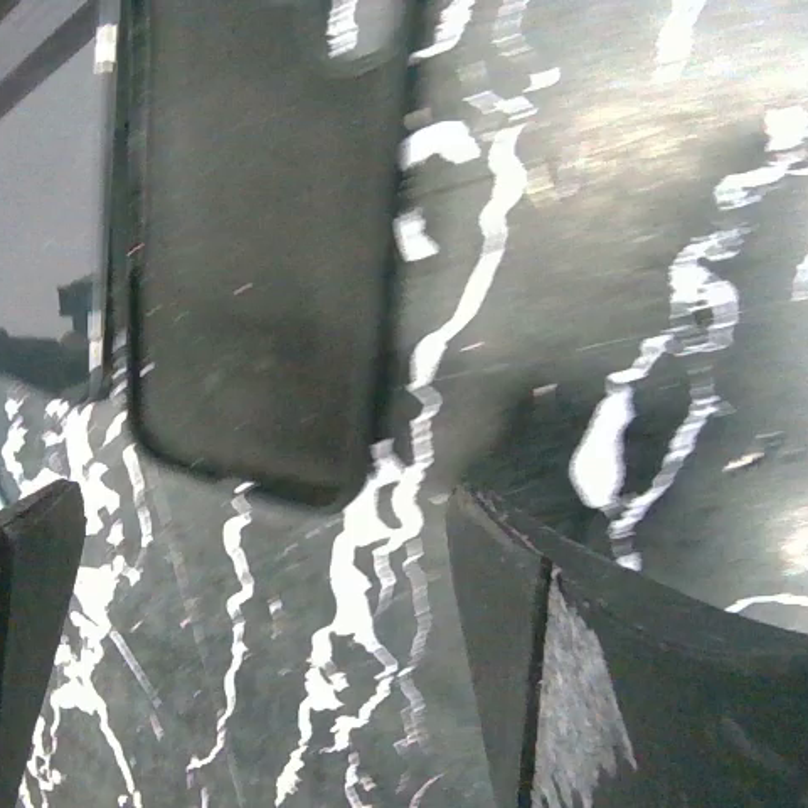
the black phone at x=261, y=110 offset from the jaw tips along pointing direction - 9cm
